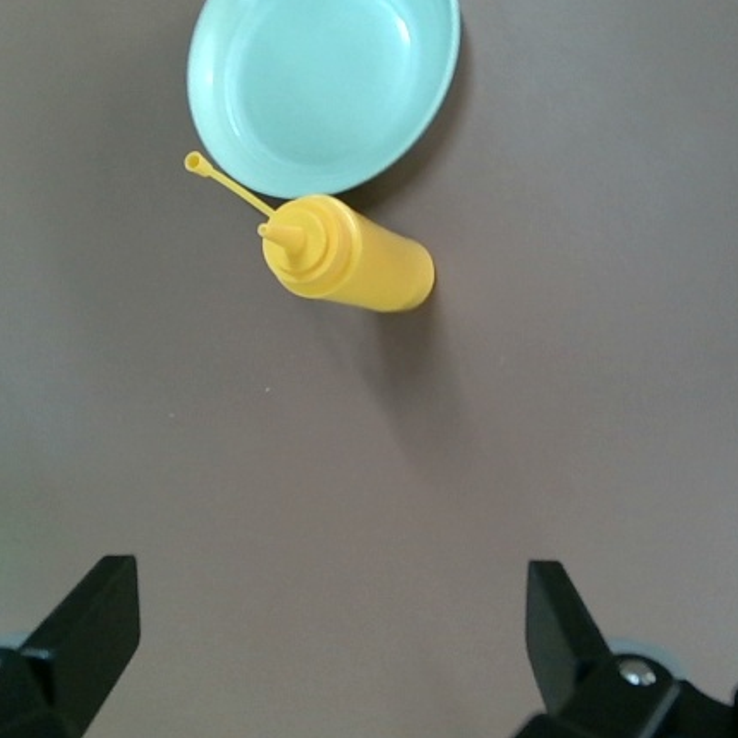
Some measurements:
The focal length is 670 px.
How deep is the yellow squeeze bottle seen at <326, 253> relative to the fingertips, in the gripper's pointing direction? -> 5.4 in forward.
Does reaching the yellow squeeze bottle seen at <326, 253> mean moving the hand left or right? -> Left, as far as I can tell.
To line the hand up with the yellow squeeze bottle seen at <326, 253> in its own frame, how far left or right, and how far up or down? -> You'd move 0.5 in left and 3.1 in up.
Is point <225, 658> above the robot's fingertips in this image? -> No.
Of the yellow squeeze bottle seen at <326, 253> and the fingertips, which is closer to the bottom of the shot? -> The fingertips are closer to the bottom edge than the yellow squeeze bottle seen at <326, 253>.
